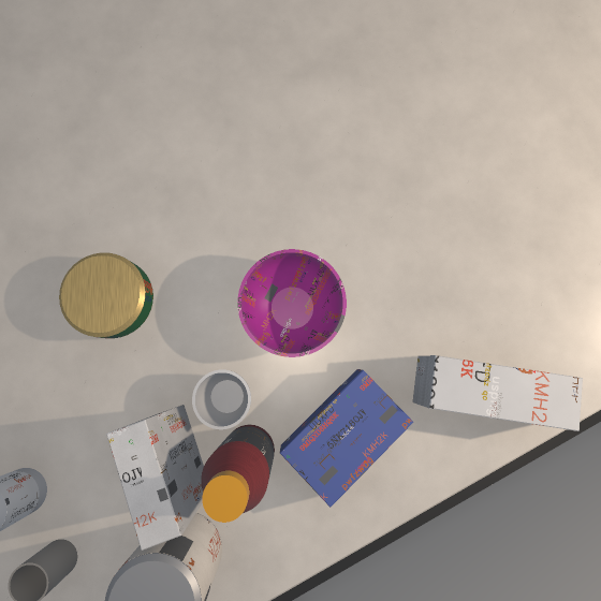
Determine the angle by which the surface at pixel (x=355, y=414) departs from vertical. 90°.
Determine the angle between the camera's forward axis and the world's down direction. 8°.
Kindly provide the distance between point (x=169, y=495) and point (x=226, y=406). 13.5 centimeters.
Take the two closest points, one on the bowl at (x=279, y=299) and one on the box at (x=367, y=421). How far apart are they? 4.1 centimeters.
